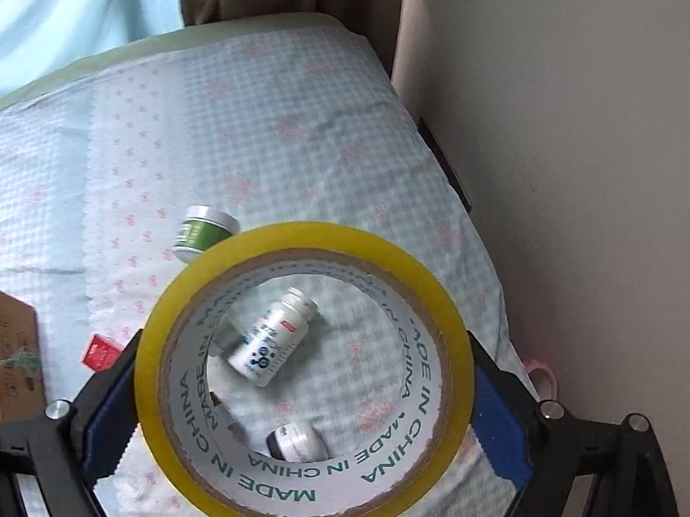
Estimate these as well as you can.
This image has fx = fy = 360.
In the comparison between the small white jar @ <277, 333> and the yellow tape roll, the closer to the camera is the yellow tape roll.
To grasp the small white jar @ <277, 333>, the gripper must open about 49 mm.
